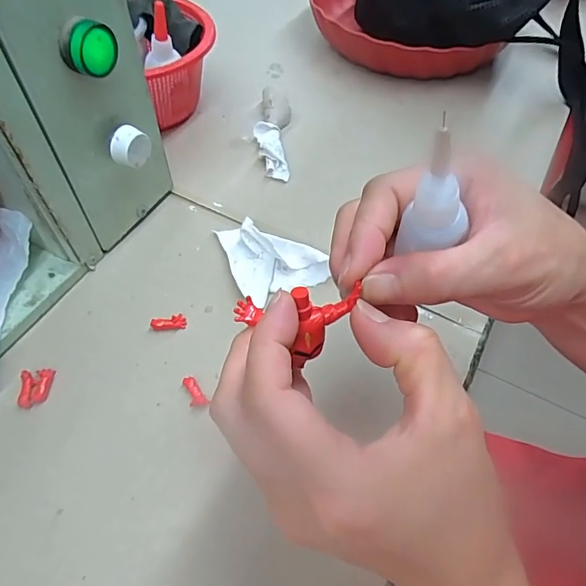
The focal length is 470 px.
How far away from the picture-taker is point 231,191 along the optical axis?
39.6 cm

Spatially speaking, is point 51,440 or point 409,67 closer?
point 51,440

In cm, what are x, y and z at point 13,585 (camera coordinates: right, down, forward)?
(-13.9, 14.5, 23.2)

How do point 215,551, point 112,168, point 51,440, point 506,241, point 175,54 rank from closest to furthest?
point 506,241 < point 215,551 < point 51,440 < point 112,168 < point 175,54

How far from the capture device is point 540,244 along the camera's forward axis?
0.591ft

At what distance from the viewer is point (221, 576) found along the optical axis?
235mm

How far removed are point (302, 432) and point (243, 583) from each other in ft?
0.452

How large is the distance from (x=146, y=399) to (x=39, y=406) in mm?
64

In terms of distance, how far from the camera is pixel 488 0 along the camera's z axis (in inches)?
16.69

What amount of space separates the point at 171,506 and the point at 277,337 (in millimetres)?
152

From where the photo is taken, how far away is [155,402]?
0.291 meters

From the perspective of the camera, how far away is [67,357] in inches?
12.09

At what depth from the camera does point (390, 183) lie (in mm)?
187

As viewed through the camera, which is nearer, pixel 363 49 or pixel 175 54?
pixel 175 54

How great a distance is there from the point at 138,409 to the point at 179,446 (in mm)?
36

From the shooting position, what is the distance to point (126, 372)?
0.991 ft

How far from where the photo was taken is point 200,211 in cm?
38.1

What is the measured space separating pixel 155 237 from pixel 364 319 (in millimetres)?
243

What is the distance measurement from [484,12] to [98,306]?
426 millimetres

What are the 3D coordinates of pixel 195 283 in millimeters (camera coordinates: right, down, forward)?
(-72, -7, 345)

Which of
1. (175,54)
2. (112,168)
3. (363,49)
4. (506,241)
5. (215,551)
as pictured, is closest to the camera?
(506,241)

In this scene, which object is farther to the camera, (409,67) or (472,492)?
(409,67)

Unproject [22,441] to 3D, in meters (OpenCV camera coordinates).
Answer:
(-0.159, 0.087, 0.275)
